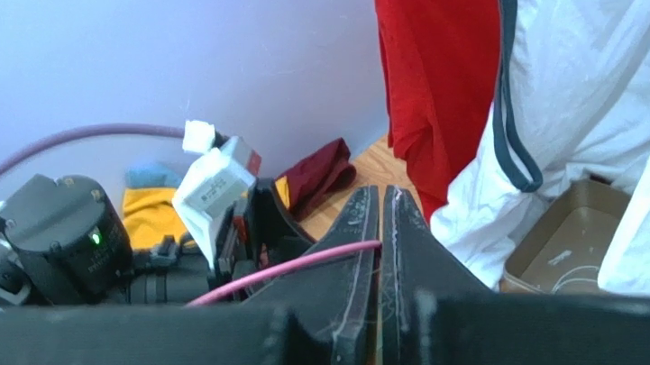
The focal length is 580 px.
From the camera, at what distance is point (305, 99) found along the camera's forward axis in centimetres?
100.3

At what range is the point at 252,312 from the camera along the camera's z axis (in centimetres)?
3.6

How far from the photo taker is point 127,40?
0.809 m

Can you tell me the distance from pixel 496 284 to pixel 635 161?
9.02 inches

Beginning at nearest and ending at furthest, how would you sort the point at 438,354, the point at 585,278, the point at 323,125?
1. the point at 438,354
2. the point at 585,278
3. the point at 323,125

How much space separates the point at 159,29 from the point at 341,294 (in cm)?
81.5

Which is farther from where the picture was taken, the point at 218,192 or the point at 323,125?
the point at 323,125

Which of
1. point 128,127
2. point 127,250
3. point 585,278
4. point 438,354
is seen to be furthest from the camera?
point 128,127

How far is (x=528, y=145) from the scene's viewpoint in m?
0.607

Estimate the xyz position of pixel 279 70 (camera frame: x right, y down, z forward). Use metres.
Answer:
(-0.072, -0.185, 0.957)

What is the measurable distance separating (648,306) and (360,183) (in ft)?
3.131

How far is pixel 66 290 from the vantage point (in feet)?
1.211

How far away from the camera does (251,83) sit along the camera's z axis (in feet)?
3.071

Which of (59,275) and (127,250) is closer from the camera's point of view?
(59,275)

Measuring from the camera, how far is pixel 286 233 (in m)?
0.465

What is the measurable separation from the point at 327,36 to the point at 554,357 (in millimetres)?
986

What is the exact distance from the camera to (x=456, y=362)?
0.033 m

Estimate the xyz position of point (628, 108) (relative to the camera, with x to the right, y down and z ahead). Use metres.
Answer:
(0.371, -0.089, 0.672)

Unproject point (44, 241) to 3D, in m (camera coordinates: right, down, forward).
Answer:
(-0.158, 0.033, 0.349)

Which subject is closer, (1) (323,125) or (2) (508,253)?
(2) (508,253)

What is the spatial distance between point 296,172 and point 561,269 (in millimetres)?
454

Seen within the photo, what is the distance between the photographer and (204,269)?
402 millimetres

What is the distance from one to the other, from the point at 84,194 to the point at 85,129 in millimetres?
494
